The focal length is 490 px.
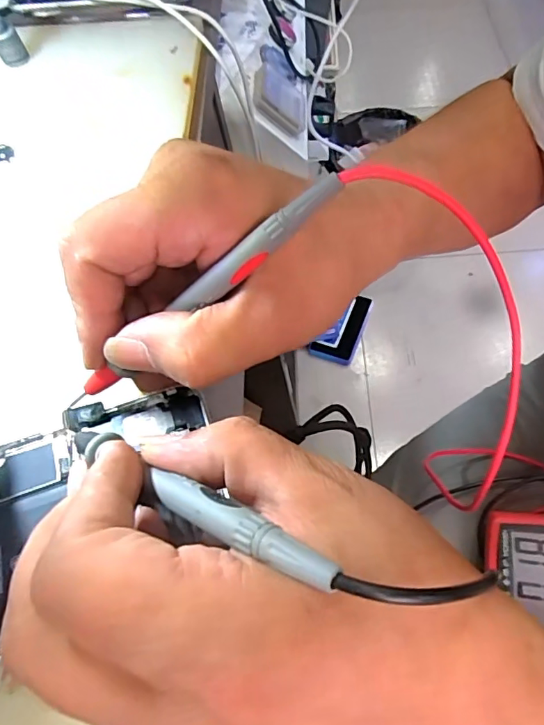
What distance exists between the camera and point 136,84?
0.33 meters

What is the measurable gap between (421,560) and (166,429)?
11.9cm

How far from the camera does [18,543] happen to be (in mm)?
201

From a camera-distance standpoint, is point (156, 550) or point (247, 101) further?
point (247, 101)

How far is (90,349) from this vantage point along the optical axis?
0.623ft

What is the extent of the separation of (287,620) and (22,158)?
1.000 feet

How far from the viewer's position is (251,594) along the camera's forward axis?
113mm

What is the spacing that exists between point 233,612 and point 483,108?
33.2cm

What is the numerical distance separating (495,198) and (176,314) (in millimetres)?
239

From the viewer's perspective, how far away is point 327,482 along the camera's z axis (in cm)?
14.6

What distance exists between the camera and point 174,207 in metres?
0.17

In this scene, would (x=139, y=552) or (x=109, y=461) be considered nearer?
(x=139, y=552)

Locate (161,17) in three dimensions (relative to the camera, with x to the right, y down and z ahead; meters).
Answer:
(-0.076, -0.250, 0.357)

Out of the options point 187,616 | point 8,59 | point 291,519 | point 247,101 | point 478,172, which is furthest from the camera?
point 247,101

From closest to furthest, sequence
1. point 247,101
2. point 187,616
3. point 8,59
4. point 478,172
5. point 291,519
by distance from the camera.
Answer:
point 187,616 → point 291,519 → point 478,172 → point 8,59 → point 247,101

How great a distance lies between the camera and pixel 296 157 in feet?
1.49

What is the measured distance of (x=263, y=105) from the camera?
431mm

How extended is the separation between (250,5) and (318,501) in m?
0.53

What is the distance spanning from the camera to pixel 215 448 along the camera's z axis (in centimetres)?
15.4

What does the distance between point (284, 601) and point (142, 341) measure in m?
0.10

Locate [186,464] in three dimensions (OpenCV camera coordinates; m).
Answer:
(-0.024, 0.031, 0.155)

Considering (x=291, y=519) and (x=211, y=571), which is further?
(x=291, y=519)

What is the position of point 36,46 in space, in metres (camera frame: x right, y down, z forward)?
(-0.163, -0.225, 0.363)
